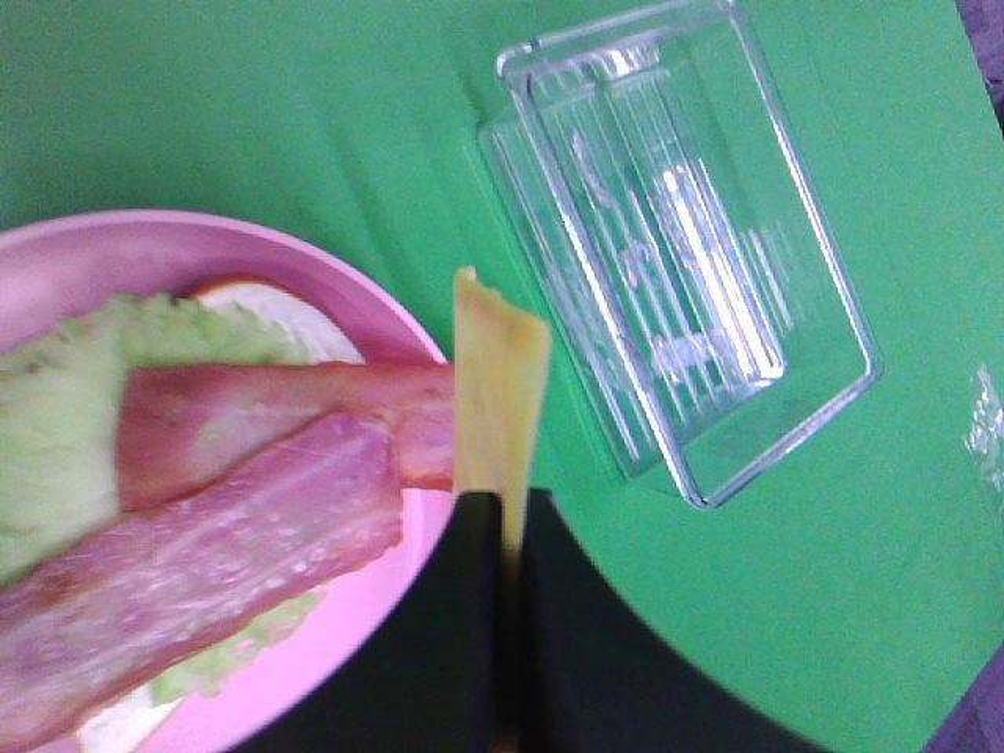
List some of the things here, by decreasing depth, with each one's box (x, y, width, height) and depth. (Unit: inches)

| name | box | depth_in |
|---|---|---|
| clear plastic container | [480, 0, 400, 507] | 14.8 |
| pink bowl | [0, 210, 452, 543] | 9.0 |
| bacon strip | [116, 362, 337, 148] | 8.9 |
| bacon strip | [0, 413, 402, 338] | 8.5 |
| lettuce leaf | [0, 293, 320, 410] | 8.5 |

